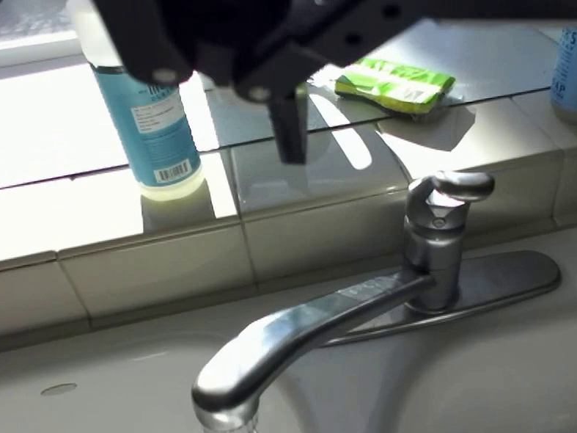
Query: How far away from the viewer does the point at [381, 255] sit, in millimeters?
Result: roughly 472 millimeters
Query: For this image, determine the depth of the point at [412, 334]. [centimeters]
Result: roughly 40.7 centimeters
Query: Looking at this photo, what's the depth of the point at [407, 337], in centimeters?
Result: roughly 40.7 centimeters
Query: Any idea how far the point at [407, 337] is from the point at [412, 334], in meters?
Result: roughly 0.005 meters
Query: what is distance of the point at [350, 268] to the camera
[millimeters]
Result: roughly 472 millimeters
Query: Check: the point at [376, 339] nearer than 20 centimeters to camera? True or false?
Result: false
